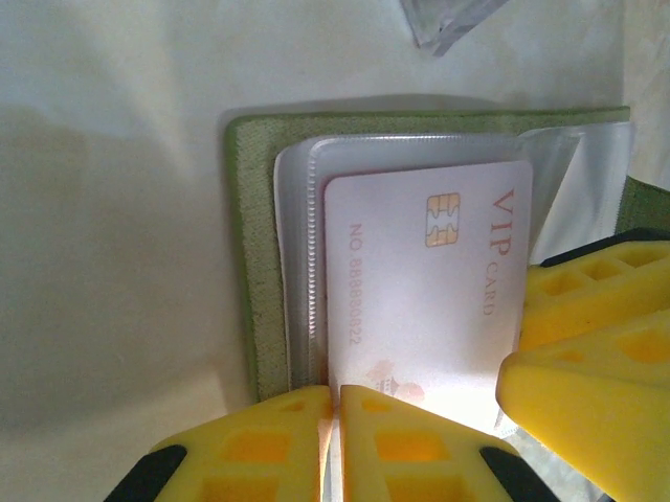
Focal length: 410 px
How far is the white VIP card at x=419, y=282 from the card holder at x=251, y=261?
1. 2.1 in
2. 0.8 in
3. 1.5 in
4. 1.1 in
3
Tell me by how much the white VIP card at x=419, y=282 is farther from the camera than the spot at pixel x=45, y=284.
1. 0.3 in
2. 1.2 in
3. 0.6 in
2
Please verify whether the lens is less than 1 in from the card holder at x=251, y=261.
1. No
2. Yes
1
Determine whether the spot at pixel x=432, y=258 is positioned farther from the camera than the spot at pixel x=563, y=280.
1. Yes
2. No
2
i need the depth for the spot at pixel x=76, y=405
1. 1.5 in
2. 4.9 in
3. 2.7 in
3
What depth would a depth sensor at the camera report for the spot at pixel x=388, y=249?
1. 1.8 in
2. 3.5 in
2
Compare the depth of the spot at pixel x=245, y=221 and the spot at pixel x=557, y=333. Which is farther?
1. the spot at pixel x=557, y=333
2. the spot at pixel x=245, y=221
1
How far is the spot at pixel x=563, y=280 from the spot at pixel x=76, y=405?
1. 4.9 in
2. 1.3 in
3. 9.8 in
4. 2.5 in
1
